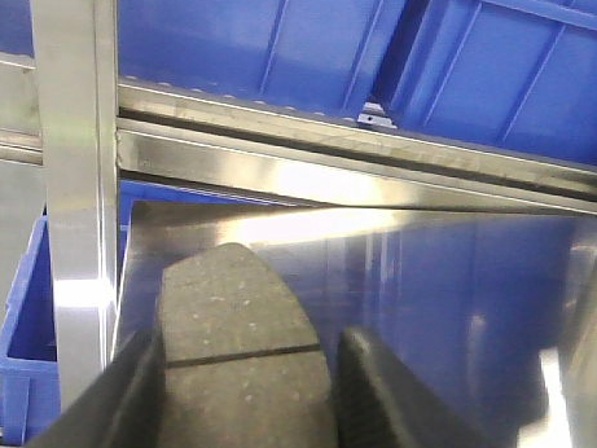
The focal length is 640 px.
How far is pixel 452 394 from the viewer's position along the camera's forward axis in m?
0.440

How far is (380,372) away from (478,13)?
0.645 meters

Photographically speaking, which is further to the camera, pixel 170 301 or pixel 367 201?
pixel 367 201

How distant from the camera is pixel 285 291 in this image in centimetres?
12.7

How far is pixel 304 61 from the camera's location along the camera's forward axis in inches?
27.81

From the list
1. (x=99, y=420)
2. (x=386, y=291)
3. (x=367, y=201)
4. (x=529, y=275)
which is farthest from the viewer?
(x=367, y=201)

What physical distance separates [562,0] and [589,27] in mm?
40

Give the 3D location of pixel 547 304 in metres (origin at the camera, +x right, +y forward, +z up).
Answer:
(0.204, 0.550, -0.067)

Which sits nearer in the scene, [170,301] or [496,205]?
[170,301]

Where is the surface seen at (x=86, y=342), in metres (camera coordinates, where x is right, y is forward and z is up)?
(-0.226, 0.672, -0.127)

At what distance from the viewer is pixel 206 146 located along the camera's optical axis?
0.594 m

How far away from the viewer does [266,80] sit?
0.709 metres

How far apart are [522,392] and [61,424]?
421 millimetres

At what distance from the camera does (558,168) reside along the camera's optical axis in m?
0.735

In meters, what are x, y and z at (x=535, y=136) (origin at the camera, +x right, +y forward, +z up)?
(0.273, 0.765, 0.102)

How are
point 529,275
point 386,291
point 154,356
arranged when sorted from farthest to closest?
point 529,275 → point 386,291 → point 154,356

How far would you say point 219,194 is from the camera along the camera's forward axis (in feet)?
2.054

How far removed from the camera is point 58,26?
0.501m

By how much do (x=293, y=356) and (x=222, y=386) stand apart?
13 mm

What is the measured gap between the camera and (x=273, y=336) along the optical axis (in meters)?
0.112

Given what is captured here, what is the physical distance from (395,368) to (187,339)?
3.6cm

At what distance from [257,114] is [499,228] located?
0.267 metres

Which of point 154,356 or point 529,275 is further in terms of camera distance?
point 529,275
